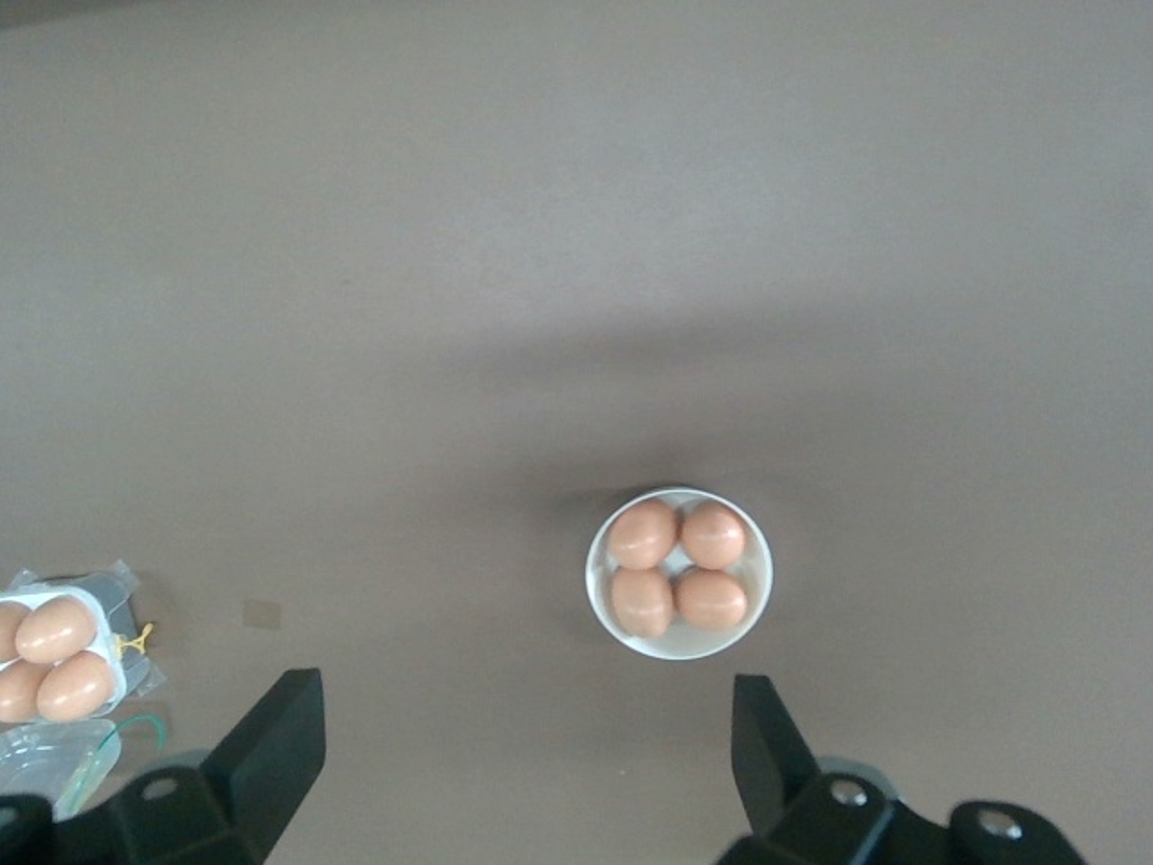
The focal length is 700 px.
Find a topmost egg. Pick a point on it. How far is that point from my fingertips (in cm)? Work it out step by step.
Where the fingertips would meet: at (535, 689), depth ≈ 16.4 cm
Topmost egg: at (58, 629), depth ≈ 48.3 cm
Ahead = object depth - fingertip depth = 48.3 - 16.4 = 31.9 cm
Right of the fingertips ≈ -35.5 cm
Down from the fingertips ≈ 7.6 cm
Total distance = √(ahead² + right² + down²) = √(31.9² + (-35.5)² + 7.6²) = 48.3 cm
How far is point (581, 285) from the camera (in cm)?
46.1
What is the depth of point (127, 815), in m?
0.100
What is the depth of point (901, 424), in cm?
46.7
